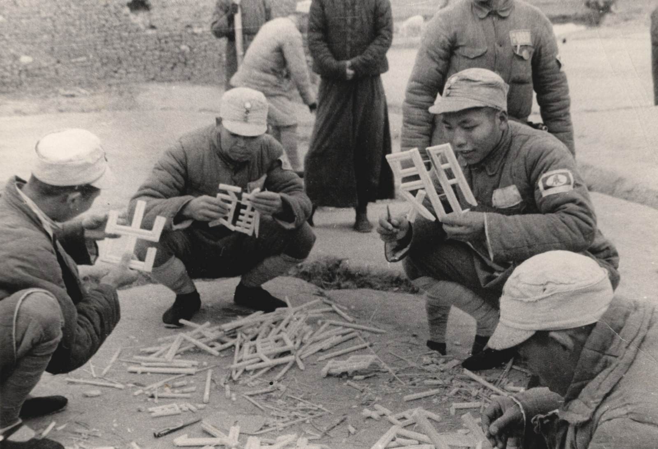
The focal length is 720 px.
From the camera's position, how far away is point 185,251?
4637 mm

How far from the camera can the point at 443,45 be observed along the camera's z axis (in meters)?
4.57

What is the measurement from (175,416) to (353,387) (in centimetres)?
94

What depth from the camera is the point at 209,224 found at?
4.62m

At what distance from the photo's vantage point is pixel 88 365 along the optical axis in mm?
4086

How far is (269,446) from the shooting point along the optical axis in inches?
130

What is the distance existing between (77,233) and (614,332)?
2.80m

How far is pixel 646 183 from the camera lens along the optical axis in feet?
22.6

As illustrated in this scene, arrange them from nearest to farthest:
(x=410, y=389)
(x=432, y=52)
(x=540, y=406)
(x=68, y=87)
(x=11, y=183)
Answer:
(x=540, y=406) < (x=11, y=183) < (x=410, y=389) < (x=432, y=52) < (x=68, y=87)

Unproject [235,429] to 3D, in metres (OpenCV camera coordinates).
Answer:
(-0.45, 0.98, 3.43)

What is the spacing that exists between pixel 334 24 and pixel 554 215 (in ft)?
11.0

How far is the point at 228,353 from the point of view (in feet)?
14.0

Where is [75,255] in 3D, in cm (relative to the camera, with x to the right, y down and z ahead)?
(-138, 17, 390)

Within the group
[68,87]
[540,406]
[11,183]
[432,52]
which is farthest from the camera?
[68,87]

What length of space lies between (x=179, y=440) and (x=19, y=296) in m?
0.97

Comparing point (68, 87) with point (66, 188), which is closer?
point (66, 188)

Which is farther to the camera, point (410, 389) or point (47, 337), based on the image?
point (410, 389)

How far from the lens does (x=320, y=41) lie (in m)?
6.21

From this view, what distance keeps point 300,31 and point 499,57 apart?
5825 millimetres

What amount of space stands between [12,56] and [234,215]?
382cm

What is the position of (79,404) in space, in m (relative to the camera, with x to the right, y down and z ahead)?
(-1.28, 0.93, 3.70)

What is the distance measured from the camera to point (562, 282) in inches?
86.4

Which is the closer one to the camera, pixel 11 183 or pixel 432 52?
pixel 11 183
